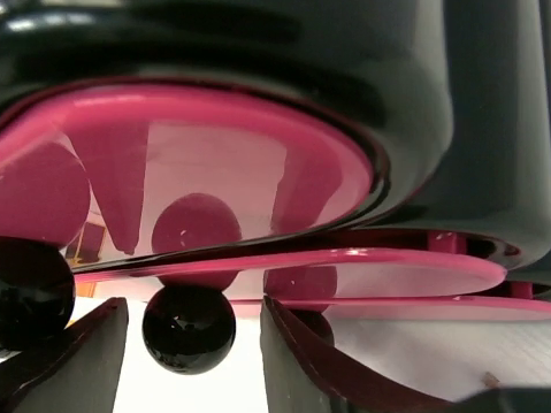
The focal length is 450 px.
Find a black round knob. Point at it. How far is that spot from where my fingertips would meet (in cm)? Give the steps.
Where the fingertips would meet: at (194, 307), depth ≈ 14.9 cm
Black round knob: at (188, 328), depth ≈ 13.7 cm
Forward = object depth − fingertip depth = 13.7 − 14.9 = -1.2 cm
Right of the fingertips ≈ -0.1 cm
Down from the fingertips ≈ 0.5 cm
Total distance = √(forward² + right² + down²) = √((-1.2)² + (-0.1)² + 0.5²) = 1.3 cm
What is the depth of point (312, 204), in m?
0.07
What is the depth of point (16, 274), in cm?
9.9
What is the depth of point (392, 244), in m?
0.08
